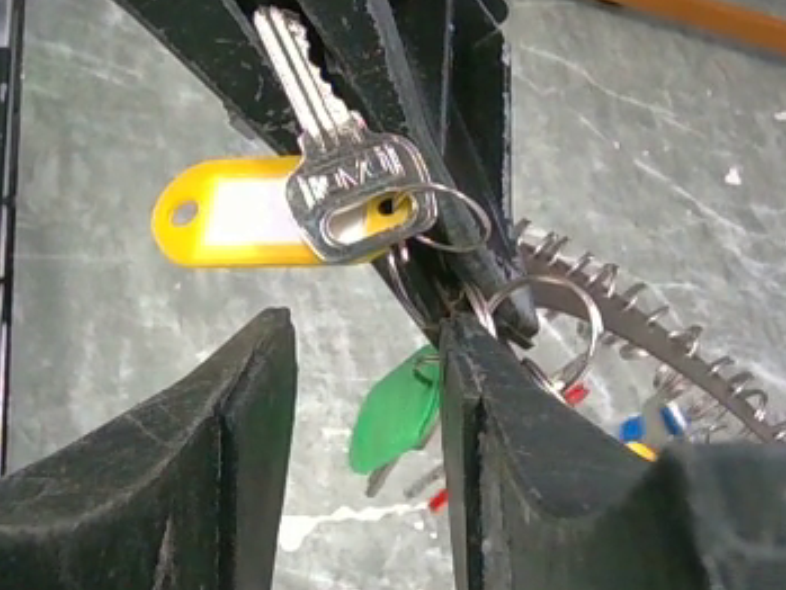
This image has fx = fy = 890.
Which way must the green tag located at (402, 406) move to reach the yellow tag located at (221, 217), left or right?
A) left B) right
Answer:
A
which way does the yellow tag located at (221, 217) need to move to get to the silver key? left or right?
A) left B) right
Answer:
B
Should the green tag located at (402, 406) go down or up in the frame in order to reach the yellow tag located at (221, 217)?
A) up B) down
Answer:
A
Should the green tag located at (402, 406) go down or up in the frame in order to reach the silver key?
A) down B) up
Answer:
B
